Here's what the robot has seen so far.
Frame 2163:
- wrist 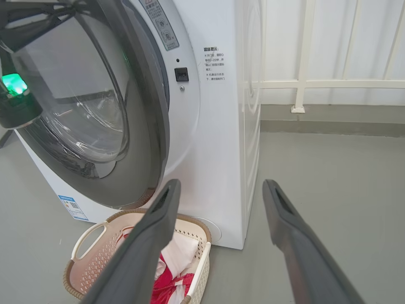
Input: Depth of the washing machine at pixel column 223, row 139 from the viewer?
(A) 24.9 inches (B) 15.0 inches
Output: B
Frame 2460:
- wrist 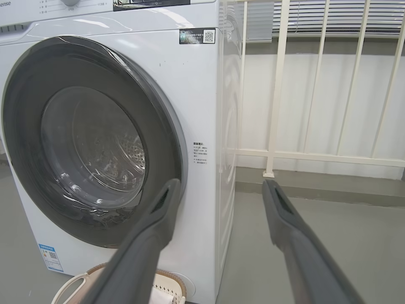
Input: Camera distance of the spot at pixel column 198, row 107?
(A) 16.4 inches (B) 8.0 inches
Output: A
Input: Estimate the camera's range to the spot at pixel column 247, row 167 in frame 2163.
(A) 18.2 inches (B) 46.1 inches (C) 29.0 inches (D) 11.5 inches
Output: A
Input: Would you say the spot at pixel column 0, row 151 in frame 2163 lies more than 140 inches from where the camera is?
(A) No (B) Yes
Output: A
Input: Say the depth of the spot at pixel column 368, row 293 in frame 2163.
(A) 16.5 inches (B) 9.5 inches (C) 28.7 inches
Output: A
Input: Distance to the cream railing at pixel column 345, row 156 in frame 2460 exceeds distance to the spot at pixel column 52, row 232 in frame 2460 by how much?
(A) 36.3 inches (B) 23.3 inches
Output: B
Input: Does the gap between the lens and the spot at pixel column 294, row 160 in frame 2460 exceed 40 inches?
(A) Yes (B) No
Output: A
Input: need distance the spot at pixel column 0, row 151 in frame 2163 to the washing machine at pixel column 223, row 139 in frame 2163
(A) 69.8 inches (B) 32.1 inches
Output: A
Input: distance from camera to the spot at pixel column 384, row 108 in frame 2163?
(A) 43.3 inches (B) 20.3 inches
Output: A
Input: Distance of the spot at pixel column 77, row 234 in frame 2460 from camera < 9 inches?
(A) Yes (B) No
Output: B
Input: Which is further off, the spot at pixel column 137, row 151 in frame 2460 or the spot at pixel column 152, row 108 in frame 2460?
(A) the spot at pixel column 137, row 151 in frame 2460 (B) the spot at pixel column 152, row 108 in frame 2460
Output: A
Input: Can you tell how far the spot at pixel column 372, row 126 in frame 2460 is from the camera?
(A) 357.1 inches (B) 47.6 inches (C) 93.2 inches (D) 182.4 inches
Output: B
